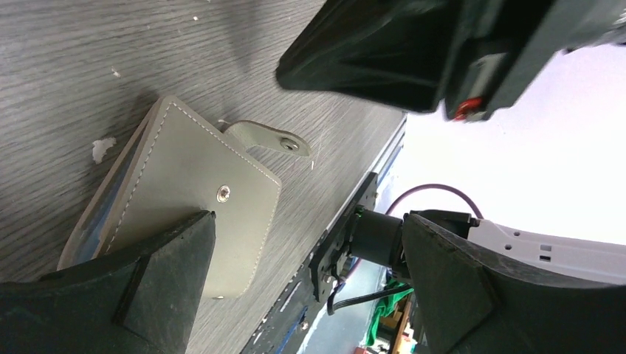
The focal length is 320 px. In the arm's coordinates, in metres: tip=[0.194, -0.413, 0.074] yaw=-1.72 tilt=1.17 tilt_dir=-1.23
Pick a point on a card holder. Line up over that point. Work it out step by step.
Card holder: at (185, 171)
Spot straight below the gripper: (238, 199)
Error right in the image ≈ -0.028 m
Error up in the image ≈ 0.026 m
Image right, in the arm's axes = (cos(yaw), sin(yaw)) = (cos(-1.72), sin(-1.72)) = (-0.149, -0.989)
Image up, in the arm's axes = (-sin(yaw), cos(yaw)) = (0.989, -0.149)
Move = error right × image right + error up × image up = -0.028 × (-0.149, -0.989) + 0.026 × (0.989, -0.149) = (0.030, 0.024) m
Goal = tip + move = (0.194, -0.413) + (0.030, 0.024) = (0.224, -0.389) m
Distance to move = √(0.030² + 0.024²) = 0.038 m
Lined up to begin with (within 0.02 m)? 0.038 ≥ 0.02, so no
